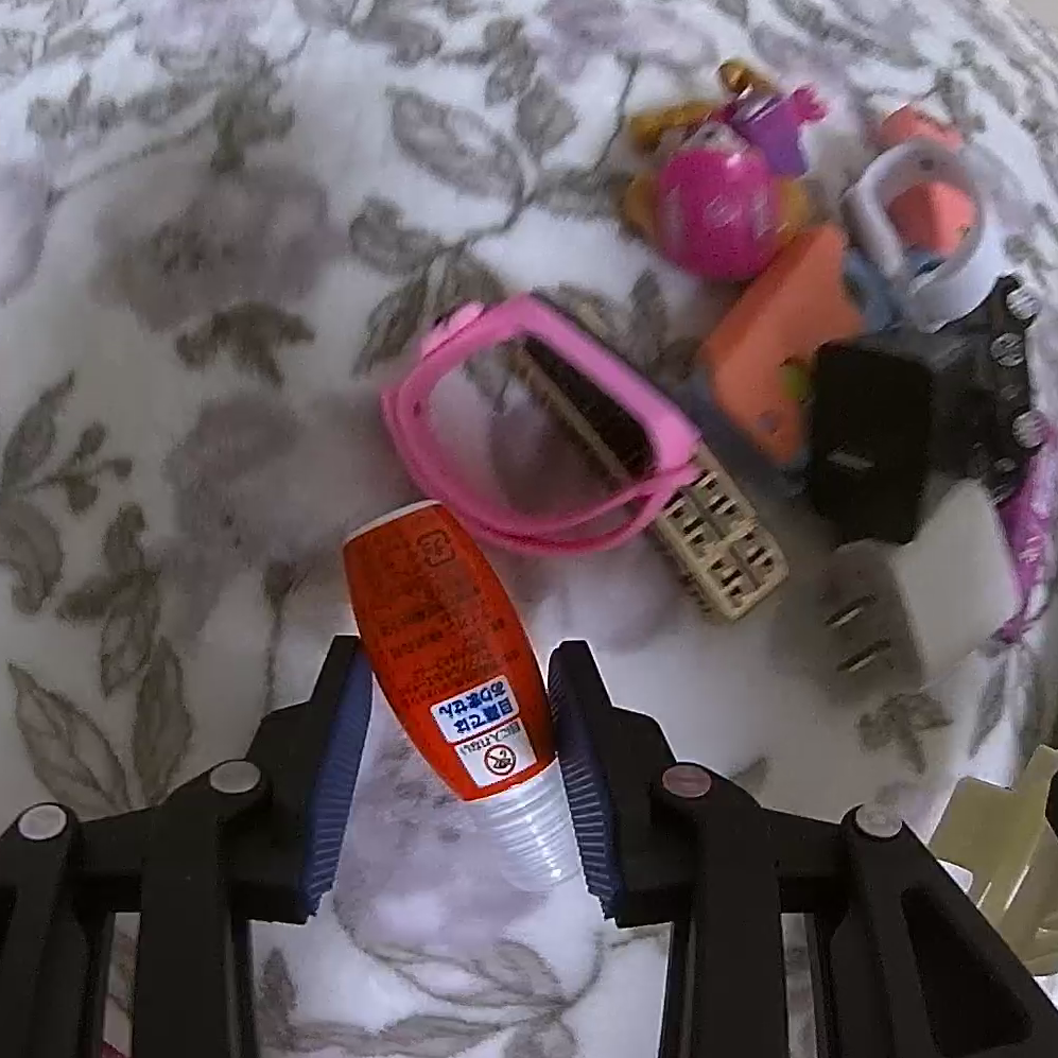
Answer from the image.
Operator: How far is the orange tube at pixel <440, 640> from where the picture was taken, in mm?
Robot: 108 mm
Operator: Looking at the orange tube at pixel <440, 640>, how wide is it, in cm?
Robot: 2.6 cm
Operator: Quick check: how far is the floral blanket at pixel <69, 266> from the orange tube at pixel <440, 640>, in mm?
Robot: 152 mm
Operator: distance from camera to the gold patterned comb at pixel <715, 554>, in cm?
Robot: 13.3 cm
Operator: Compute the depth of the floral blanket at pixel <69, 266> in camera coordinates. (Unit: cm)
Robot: 16.1 cm
